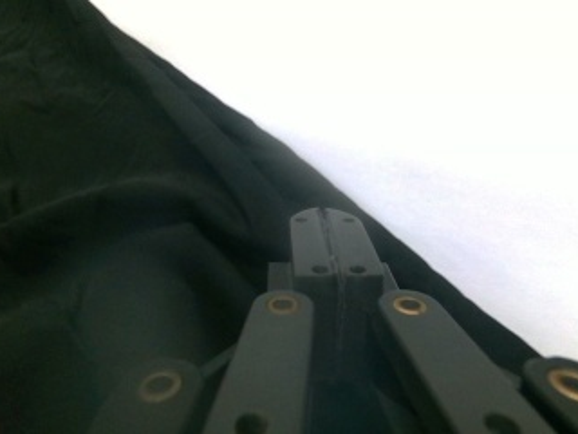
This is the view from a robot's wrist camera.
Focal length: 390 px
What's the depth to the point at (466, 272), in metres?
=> It's 0.147 m away.
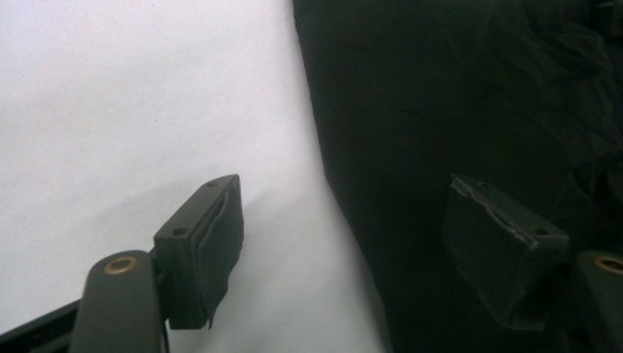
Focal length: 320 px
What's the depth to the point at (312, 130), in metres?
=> It's 0.130 m away.
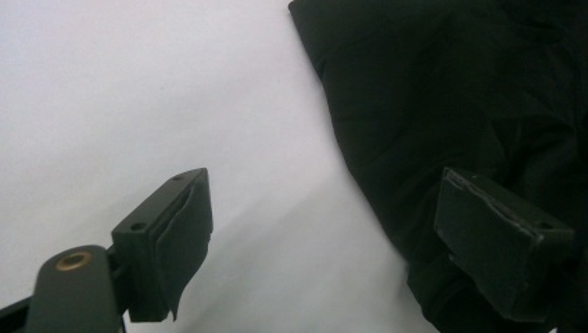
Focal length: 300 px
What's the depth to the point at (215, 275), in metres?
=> It's 0.112 m away.
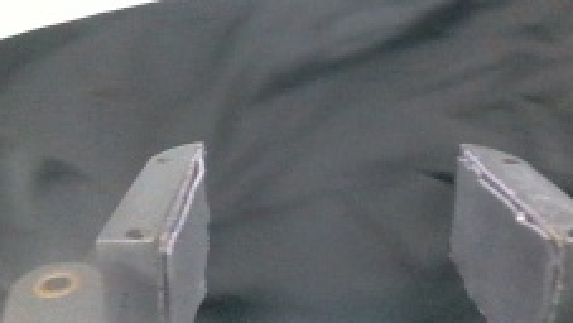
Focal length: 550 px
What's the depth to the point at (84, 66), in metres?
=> It's 0.204 m away.
